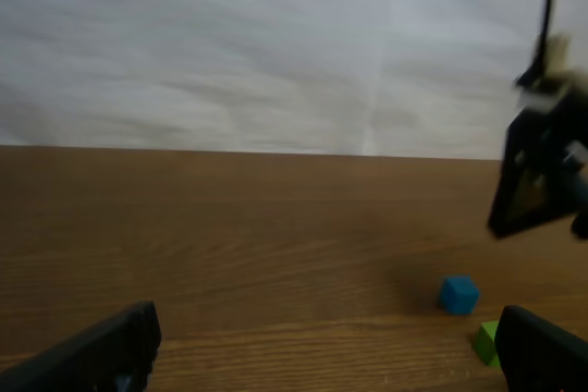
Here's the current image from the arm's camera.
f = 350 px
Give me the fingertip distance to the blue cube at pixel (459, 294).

11.2 in

